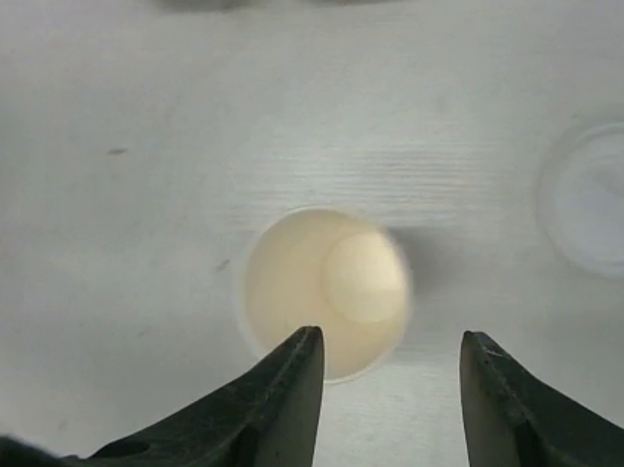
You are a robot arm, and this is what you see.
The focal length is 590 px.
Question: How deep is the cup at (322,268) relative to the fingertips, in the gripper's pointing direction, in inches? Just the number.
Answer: 6.9

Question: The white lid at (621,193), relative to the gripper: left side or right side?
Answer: right

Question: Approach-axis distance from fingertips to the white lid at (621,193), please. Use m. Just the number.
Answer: 0.180

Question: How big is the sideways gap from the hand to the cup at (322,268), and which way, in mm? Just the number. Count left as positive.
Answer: 50

